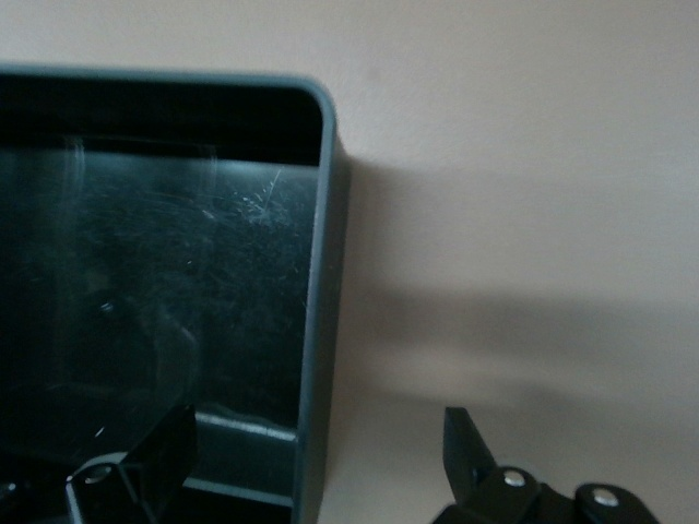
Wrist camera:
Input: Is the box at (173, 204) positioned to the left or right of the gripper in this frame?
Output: left
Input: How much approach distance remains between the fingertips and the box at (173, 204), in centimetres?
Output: 10.2cm
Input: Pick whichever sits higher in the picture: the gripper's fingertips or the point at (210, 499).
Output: the gripper's fingertips
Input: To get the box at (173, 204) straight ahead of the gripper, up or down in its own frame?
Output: up
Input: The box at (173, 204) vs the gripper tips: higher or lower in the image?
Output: higher
